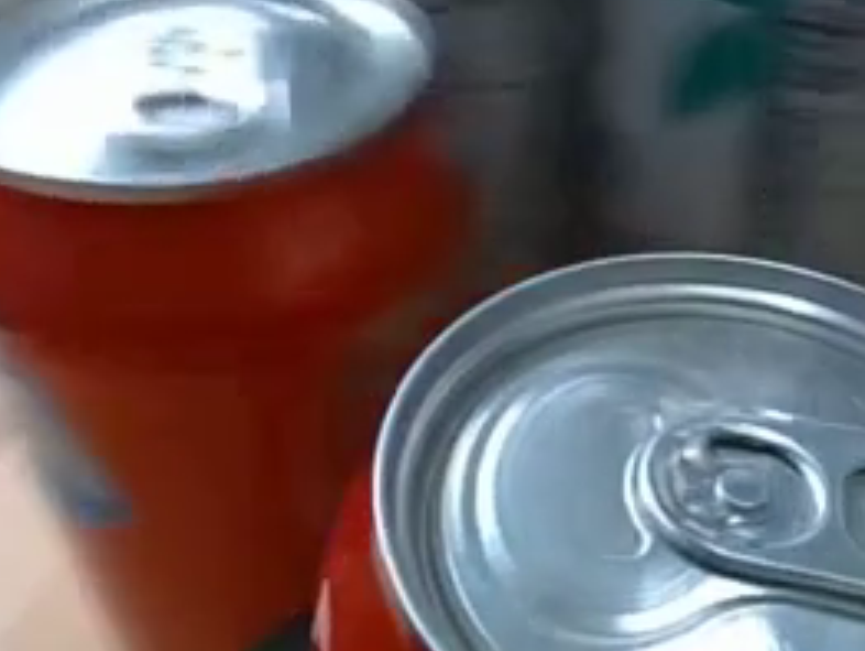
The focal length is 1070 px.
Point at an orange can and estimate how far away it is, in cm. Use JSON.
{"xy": [212, 199], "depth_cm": 10.8}
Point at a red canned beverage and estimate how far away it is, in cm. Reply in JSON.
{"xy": [724, 596], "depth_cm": 7.6}
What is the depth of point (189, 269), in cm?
10.9
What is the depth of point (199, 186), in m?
0.11
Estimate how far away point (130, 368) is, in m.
0.11
